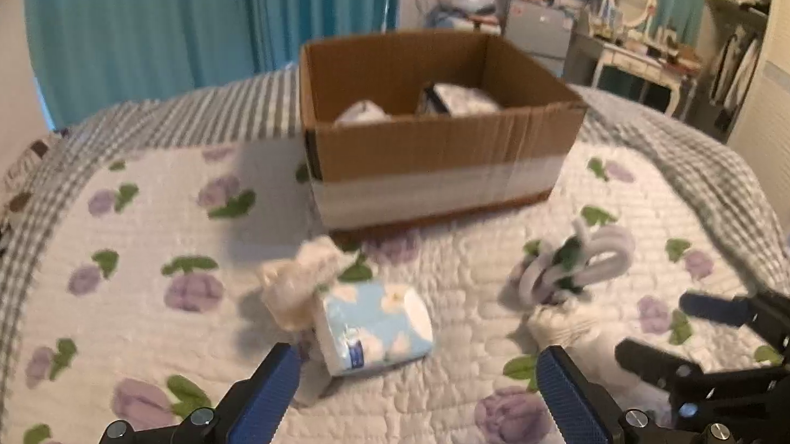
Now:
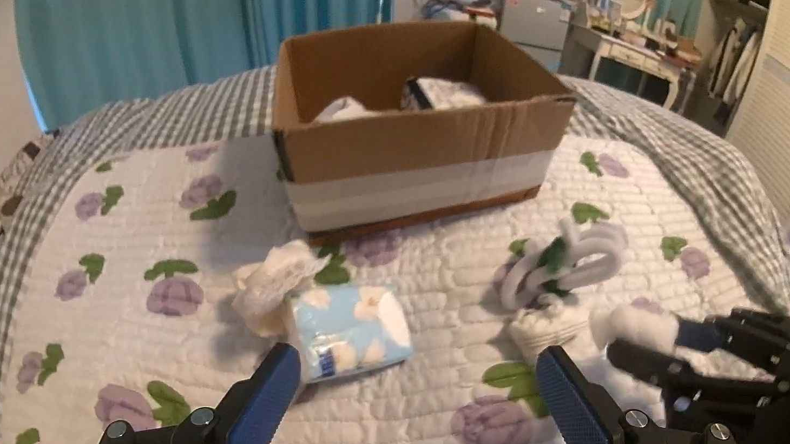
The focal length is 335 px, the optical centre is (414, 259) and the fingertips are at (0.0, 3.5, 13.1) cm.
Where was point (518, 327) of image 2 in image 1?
[535, 322]
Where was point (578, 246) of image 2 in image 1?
[590, 245]
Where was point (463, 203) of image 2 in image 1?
[481, 204]
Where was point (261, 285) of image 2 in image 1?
[294, 277]
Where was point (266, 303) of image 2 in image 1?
[298, 295]
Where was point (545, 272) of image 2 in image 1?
[560, 270]
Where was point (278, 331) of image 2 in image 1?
[303, 326]
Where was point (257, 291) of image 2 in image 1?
[291, 282]
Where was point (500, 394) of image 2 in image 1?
[520, 386]
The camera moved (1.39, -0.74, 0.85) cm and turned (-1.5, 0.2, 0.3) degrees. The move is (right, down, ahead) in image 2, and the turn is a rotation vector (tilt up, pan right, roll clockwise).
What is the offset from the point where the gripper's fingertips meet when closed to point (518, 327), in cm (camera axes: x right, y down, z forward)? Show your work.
Same point in image 1: (535, 322)
Lens distortion: too large to triangulate
Depth ≈ 20.2 cm
Right of the camera ≈ 6.6 cm
Down from the camera ≈ 4.3 cm
From the fingertips = (right, down, depth) - fingertips = (6.6, 4.3, 20.2) - (0.0, 3.5, 13.1) = (6.6, 0.8, 7.1) cm
Would closing now pinch that exact spot? no
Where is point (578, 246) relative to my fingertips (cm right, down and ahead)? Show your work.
Same point in image 1: (590, 245)
Lens distortion: too large to triangulate
Depth ≈ 19.8 cm
Right of the camera ≈ 10.6 cm
Down from the camera ≈ -0.8 cm
From the fingertips = (right, down, depth) - fingertips = (10.6, -0.8, 19.8) - (0.0, 3.5, 13.1) = (10.6, -4.3, 6.7) cm
Would closing now pinch that exact spot? no
